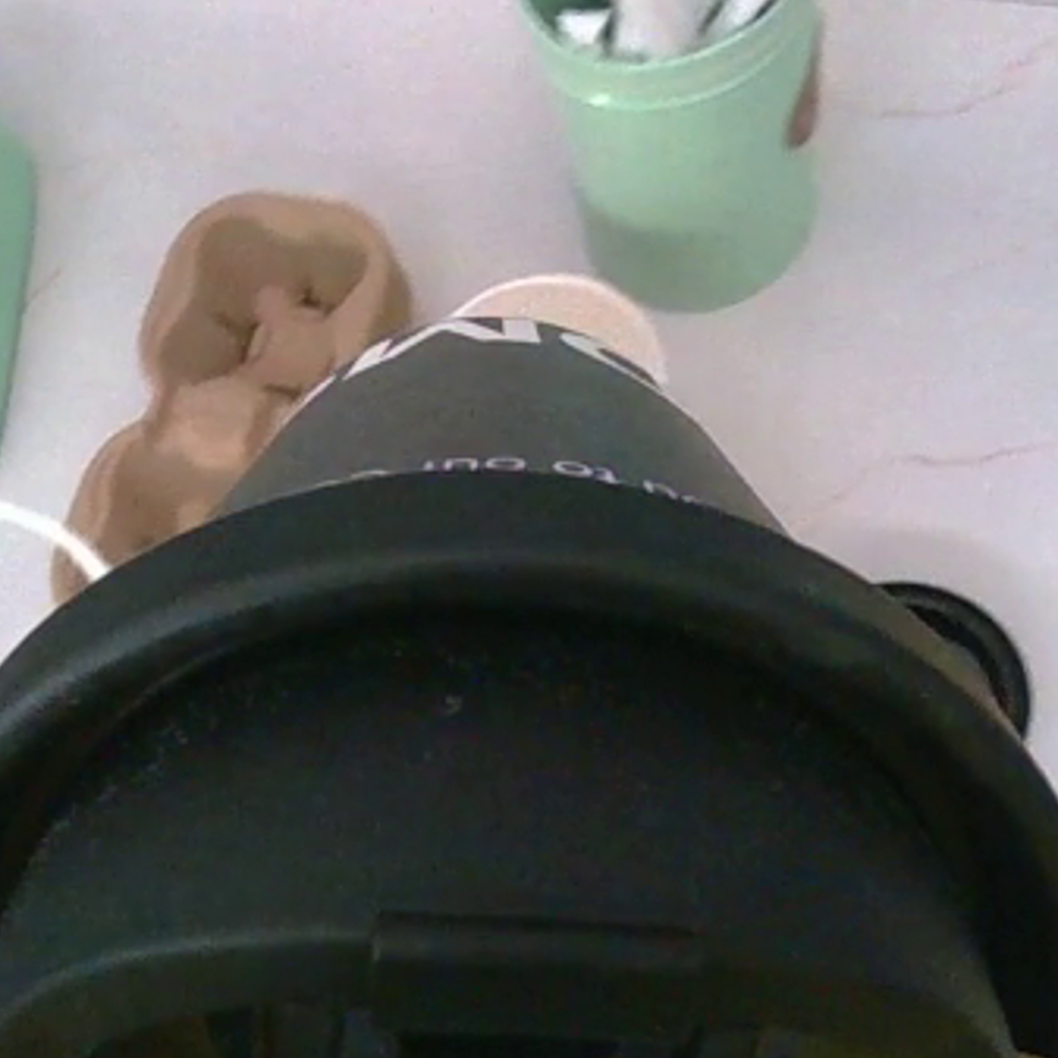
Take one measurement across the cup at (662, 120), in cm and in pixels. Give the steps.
True size: about 9.5 cm
Edges: (566, 120), (811, 120)
Size in the image = 811 - 566 = 245 px
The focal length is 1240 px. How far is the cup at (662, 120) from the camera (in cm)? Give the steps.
Depth = focal length * true size / size in the image = 1240 * 9.5 / 245 = 48.1 cm
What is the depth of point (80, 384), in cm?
63.0
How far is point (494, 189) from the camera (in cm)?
60.0
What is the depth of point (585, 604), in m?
0.072
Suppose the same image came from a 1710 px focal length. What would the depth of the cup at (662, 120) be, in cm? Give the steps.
Depth = focal length * true size / size in the image = 1710 * 9.5 / 245 = 66.3 cm
